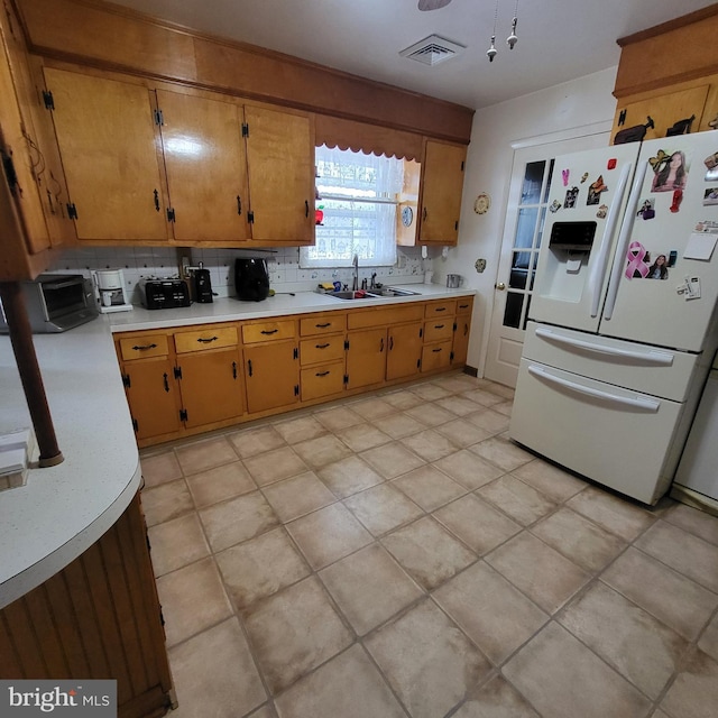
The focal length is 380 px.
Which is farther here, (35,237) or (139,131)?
(139,131)

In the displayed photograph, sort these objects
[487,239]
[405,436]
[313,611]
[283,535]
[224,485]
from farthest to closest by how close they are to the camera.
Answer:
[487,239]
[405,436]
[224,485]
[283,535]
[313,611]

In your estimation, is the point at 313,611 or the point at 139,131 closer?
the point at 313,611

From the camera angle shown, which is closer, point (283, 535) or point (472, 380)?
point (283, 535)

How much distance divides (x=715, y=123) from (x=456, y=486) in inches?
95.4

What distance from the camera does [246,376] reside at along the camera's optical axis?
8.84 ft

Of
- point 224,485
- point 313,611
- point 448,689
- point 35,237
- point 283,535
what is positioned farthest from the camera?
point 224,485

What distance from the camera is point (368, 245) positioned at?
3.70m

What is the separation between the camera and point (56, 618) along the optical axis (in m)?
0.86

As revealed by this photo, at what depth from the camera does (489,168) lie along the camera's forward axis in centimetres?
351

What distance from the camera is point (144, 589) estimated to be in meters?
1.00

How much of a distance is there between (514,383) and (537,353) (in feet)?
4.36

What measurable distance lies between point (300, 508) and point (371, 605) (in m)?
0.66

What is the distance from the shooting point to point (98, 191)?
221 cm

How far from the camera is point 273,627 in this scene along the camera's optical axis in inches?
55.6

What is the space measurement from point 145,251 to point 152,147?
0.71m

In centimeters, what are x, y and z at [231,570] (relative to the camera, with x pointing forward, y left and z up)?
(164, 55, -92)

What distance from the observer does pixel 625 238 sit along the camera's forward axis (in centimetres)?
191

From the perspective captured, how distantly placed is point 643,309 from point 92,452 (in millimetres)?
2347

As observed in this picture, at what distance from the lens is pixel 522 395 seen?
2549 millimetres

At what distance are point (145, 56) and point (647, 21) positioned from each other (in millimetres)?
2775

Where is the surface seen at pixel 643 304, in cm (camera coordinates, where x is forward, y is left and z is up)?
(190, -143, 27)

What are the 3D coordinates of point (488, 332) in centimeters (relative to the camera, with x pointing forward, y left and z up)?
(379, -129, 26)
